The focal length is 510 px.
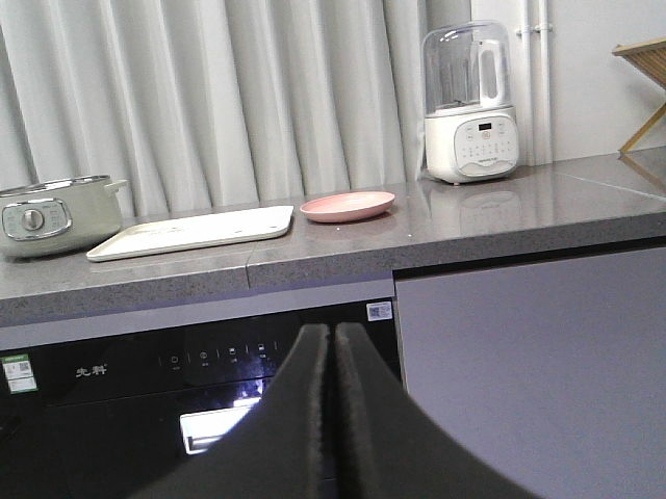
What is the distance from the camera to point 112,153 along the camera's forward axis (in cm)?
140.3

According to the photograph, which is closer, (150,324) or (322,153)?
(150,324)

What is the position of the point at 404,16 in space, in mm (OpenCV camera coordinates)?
(185, -565, 1338)

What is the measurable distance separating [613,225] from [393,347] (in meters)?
0.392

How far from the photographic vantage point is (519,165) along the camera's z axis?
4.647 feet

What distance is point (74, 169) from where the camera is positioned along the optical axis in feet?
4.682

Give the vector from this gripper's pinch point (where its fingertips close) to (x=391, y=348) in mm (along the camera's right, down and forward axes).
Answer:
(98, 161, 739)

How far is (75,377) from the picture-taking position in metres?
0.854

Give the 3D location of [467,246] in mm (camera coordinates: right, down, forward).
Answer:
(210, 20, 803)

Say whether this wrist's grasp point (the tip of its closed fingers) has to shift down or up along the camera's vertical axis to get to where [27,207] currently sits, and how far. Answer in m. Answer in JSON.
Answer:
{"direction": "up", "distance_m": 0.082}

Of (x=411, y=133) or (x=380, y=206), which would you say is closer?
(x=380, y=206)

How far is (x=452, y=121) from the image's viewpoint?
1.202m

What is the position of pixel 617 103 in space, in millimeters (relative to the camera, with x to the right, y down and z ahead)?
(760, -350, 1387)

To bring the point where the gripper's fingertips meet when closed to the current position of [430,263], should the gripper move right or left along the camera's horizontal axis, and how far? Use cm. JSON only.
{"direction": "right", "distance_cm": 15.3}

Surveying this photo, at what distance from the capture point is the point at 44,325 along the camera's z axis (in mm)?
828

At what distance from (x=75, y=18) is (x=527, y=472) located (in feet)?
4.738

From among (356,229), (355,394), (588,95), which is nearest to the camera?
(355,394)

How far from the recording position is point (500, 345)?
2.810 feet

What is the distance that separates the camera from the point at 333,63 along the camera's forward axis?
1.361 meters

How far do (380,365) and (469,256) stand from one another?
2.424ft

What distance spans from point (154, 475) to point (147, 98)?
36.69 inches

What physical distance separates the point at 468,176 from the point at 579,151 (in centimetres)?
41.6

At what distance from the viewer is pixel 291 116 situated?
1385mm

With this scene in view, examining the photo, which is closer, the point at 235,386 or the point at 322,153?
the point at 235,386

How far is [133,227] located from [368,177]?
2.051 ft

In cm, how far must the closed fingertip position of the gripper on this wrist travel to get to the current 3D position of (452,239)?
70.6

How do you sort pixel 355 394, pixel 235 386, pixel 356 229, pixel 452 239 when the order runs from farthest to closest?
pixel 356 229 > pixel 235 386 > pixel 452 239 > pixel 355 394
